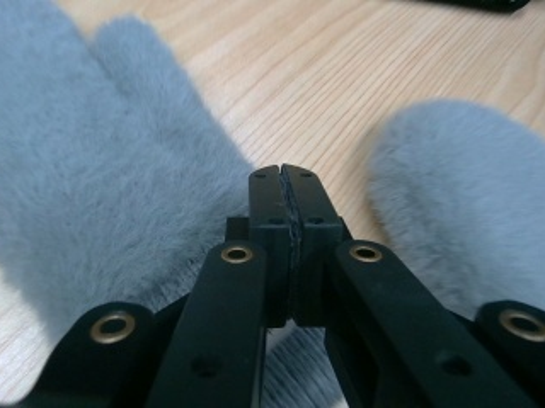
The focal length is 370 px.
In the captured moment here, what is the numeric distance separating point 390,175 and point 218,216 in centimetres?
6.7

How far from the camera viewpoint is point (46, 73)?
15.9 centimetres

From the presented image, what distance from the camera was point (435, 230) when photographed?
12.7 cm

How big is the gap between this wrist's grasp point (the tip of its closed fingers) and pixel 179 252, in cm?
4.3

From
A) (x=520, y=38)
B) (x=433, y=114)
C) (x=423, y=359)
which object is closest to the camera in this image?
(x=423, y=359)

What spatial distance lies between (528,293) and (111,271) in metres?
0.13

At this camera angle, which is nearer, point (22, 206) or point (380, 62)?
point (22, 206)

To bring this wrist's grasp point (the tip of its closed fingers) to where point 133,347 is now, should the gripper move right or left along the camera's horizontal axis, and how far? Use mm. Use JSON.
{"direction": "left", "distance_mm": 26}

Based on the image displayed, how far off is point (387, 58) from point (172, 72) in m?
0.11

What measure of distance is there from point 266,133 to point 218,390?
0.436ft

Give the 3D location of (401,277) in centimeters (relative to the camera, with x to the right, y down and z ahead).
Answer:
(2.4, 1.4, 7.0)

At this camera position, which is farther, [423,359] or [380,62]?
[380,62]

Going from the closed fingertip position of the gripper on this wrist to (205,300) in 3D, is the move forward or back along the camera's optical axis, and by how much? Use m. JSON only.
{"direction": "back", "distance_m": 0.048}

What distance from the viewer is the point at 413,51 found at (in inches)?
7.93

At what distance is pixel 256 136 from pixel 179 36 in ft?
0.23

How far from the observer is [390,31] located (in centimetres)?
20.6

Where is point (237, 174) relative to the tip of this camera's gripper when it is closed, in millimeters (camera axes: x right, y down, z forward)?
(-19, -14, 41)

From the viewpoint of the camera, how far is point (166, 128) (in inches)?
6.22

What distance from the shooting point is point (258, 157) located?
0.16 meters

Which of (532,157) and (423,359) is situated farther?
(532,157)

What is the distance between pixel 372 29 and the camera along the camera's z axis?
0.669 feet

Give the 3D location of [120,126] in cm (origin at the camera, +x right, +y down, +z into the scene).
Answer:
(-6.5, -3.3, 15.4)

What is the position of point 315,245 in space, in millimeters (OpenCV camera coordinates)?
(10, 10, 87)

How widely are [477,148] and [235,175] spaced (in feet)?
0.30

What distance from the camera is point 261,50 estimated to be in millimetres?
187

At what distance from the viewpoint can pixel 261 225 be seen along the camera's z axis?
0.09 metres

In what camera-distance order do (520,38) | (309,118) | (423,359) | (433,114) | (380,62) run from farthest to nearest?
(520,38) → (380,62) → (309,118) → (433,114) → (423,359)
